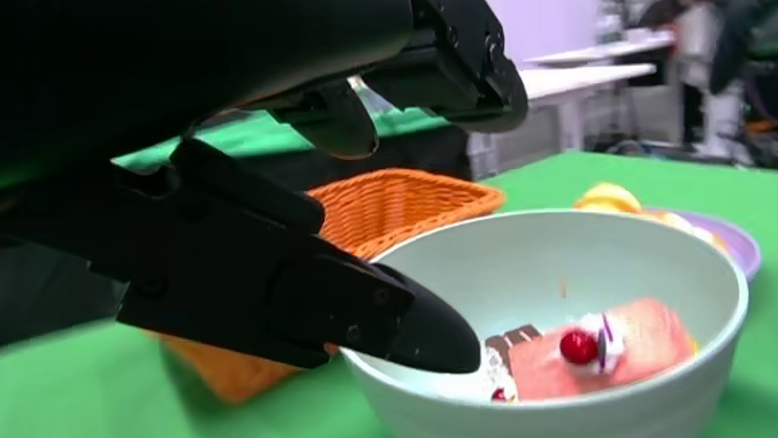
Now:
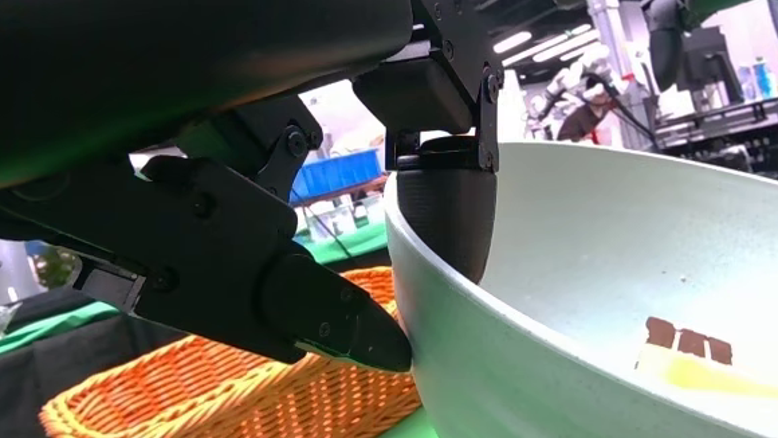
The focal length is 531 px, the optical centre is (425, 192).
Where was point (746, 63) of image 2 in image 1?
out of view
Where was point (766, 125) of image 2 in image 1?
out of view
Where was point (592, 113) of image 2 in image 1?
[677, 3]
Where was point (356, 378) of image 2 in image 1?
hidden
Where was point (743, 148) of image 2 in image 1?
out of view
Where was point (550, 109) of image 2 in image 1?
out of view
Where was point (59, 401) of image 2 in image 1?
hidden
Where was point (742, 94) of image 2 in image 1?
out of view
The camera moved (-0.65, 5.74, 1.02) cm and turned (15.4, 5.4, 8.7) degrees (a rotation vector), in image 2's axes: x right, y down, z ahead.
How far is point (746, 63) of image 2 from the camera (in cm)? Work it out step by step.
Same point in image 1: out of view, so can't triangulate
Depth ≈ 277.6 cm
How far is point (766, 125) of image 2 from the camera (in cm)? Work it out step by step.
Same point in image 1: out of view, so can't triangulate
Depth ≈ 269.4 cm
